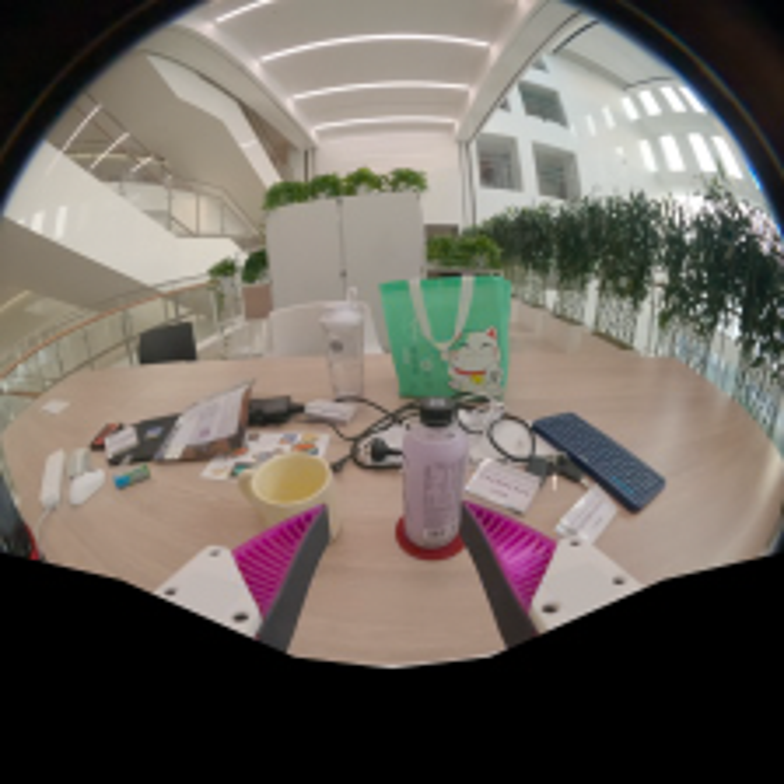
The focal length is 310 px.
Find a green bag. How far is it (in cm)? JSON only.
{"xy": [446, 337], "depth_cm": 59.6}
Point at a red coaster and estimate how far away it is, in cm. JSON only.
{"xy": [428, 554], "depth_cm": 30.5}
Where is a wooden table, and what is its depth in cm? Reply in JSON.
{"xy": [386, 603], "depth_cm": 24.9}
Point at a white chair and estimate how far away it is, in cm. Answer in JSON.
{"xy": [313, 334], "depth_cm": 107.3}
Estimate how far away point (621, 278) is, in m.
2.179
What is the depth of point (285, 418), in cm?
59.3
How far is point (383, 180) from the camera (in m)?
2.542
